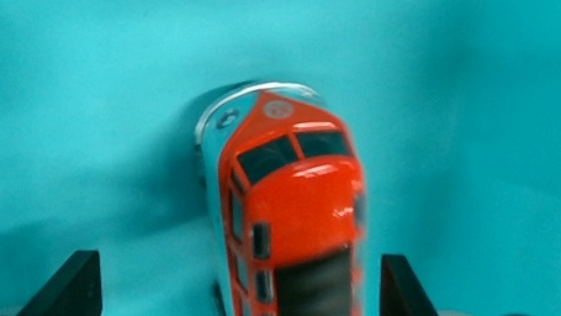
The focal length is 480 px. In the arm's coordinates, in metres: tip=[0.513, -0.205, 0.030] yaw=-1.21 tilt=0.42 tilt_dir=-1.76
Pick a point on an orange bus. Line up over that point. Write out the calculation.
Orange bus: at (290, 249)
Where the gripper would land: (244, 263)
Error right in the image ≈ 0.006 m
Error up in the image ≈ 0.022 m
Image right, in the arm's axes = (cos(yaw), sin(yaw)) = (cos(-1.21), sin(-1.21)) = (0.353, -0.936)
Image up, in the arm's axes = (-sin(yaw), cos(yaw)) = (0.936, 0.353)
Move = error right × image right + error up × image up = 0.006 × (0.353, -0.936) + 0.022 × (0.936, 0.353) = (0.023, 0.002) m
New position = tip + move = (0.513, -0.205) + (0.023, 0.002) = (0.536, -0.203) m
Length of the move = √(0.023² + 0.002²) = 0.023 m
Already lined up (within 0.02 m)? 0.023 ≥ 0.02, so no
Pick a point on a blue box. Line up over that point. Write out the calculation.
Blue box: at (63, 37)
Where the gripper would land: (244, 263)
Error right in the image ≈ -0.046 m
Error up in the image ≈ 0.078 m
Image right, in the arm's axes = (cos(yaw), sin(yaw)) = (cos(-1.21), sin(-1.21)) = (0.353, -0.936)
Image up, in the arm's axes = (-sin(yaw), cos(yaw)) = (0.936, 0.353)
Move = error right × image right + error up × image up = -0.046 × (0.353, -0.936) + 0.078 × (0.936, 0.353) = (0.057, 0.071) m
New position = tip + move = (0.513, -0.205) + (0.057, 0.071) = (0.570, -0.134) m
Length of the move = √(0.057² + 0.071²) = 0.091 m
Already lined up (within 0.02 m)? 0.091 ≥ 0.02, so no
